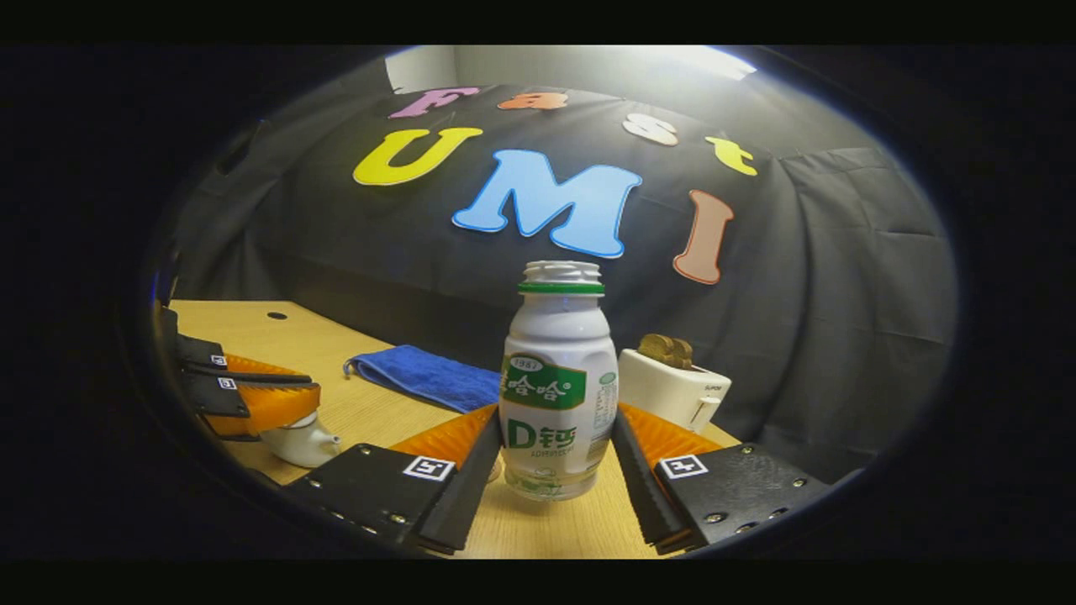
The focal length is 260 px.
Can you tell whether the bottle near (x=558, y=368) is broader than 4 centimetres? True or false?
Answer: true
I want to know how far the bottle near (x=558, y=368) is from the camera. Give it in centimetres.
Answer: 10.1
